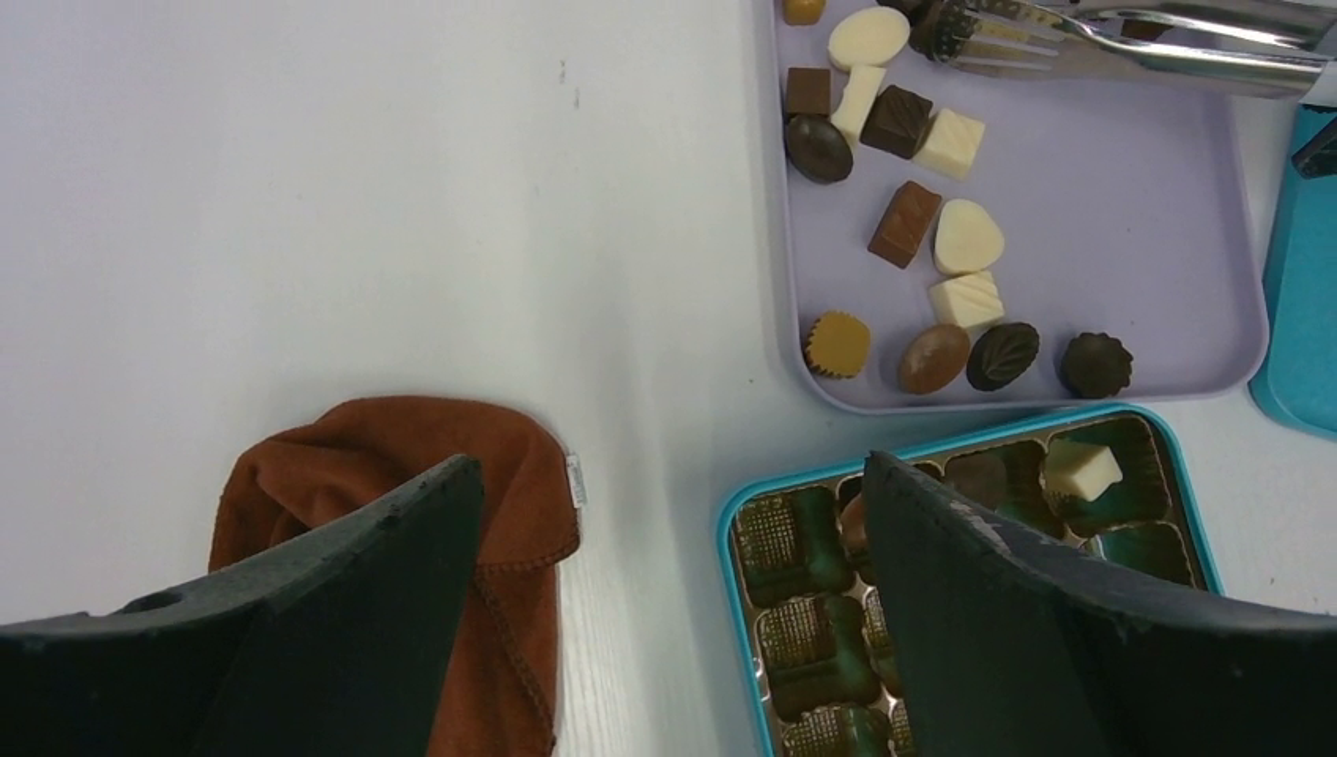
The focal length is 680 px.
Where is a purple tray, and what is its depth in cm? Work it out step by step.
Location: (1107, 188)
Opposite edges: (789, 236), (1244, 214)
Apparent size = √((1244 - 789)² + (236 - 214)²) = 456 px
Physical size ≈ 22.1 cm
Depth = focal length · physical size / apparent size = 680 · 22.1 / 456 = 33.0 cm
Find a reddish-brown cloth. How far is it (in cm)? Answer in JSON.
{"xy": [331, 464], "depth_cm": 28.6}
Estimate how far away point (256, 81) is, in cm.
33.8
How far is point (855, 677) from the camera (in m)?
0.277
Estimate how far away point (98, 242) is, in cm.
32.8
